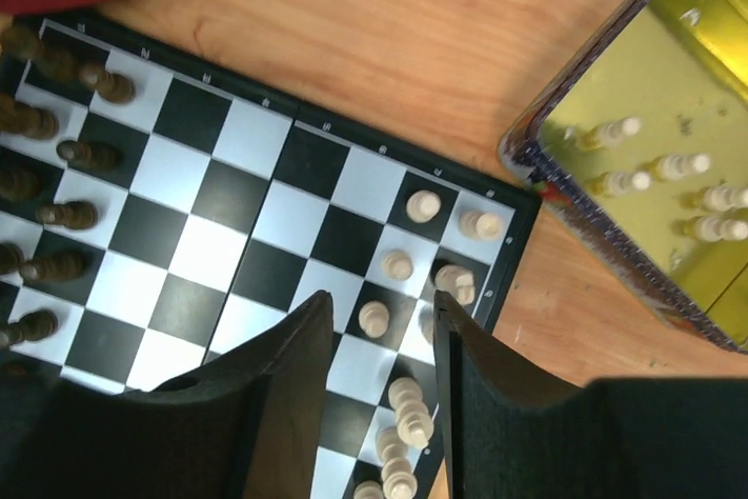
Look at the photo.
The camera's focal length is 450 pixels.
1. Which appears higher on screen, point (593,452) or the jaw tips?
the jaw tips
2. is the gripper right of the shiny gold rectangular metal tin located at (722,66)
nope
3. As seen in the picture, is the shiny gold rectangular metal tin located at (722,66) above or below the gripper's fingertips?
above
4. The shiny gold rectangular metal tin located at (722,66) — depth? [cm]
27.2 centimeters
